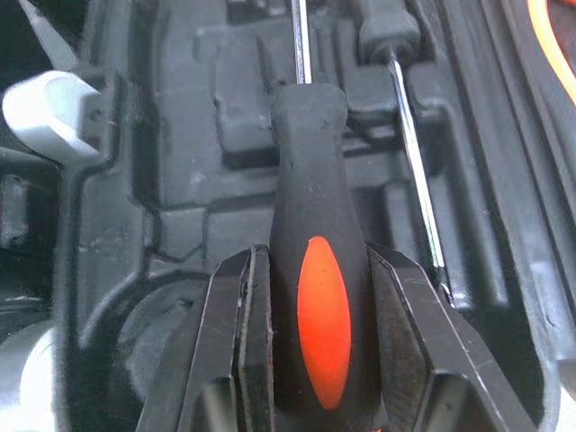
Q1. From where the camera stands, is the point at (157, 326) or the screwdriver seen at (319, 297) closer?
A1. Pretty sure it's the screwdriver seen at (319, 297).

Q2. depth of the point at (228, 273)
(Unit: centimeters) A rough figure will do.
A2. 7 cm or so.

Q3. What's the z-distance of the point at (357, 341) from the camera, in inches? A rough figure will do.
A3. Approximately 3 in.

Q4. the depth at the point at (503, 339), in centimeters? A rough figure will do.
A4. Estimated at 10 cm.

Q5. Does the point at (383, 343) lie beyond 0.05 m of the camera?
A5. yep

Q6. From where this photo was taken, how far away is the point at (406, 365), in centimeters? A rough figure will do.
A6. Around 6 cm.

